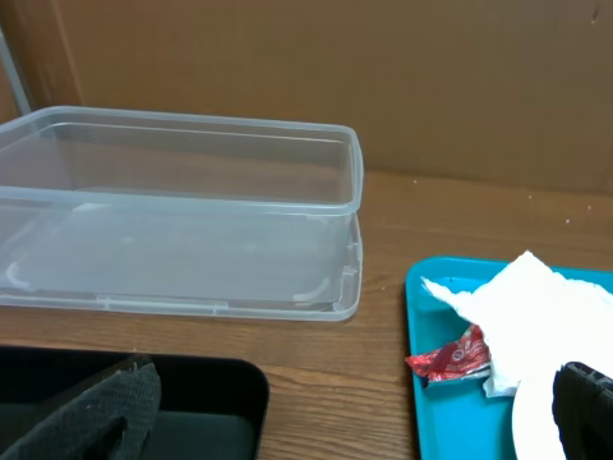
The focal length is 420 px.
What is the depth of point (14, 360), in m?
0.237
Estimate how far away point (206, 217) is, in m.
0.291
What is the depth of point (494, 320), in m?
0.322
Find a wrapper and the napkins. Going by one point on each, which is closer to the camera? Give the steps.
Wrapper: pixel (454, 358), depth ~ 28.7 cm
Napkins: pixel (562, 320), depth ~ 33.0 cm
Comparison: 28.7 < 33.0
Closer to the camera: wrapper
